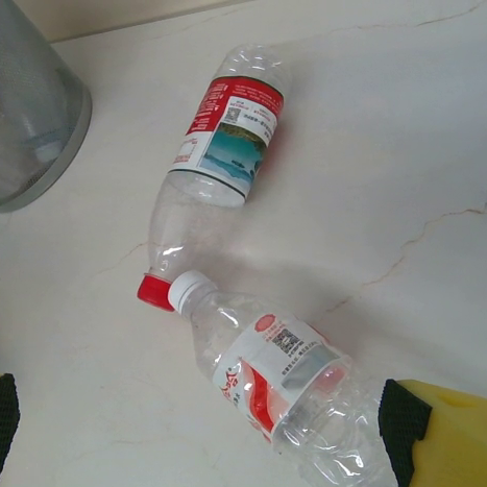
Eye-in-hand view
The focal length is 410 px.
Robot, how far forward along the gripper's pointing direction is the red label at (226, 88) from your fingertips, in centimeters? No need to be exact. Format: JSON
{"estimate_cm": 28}

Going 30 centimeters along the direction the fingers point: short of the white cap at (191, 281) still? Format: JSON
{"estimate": false}

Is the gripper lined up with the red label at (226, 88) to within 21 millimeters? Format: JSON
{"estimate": false}

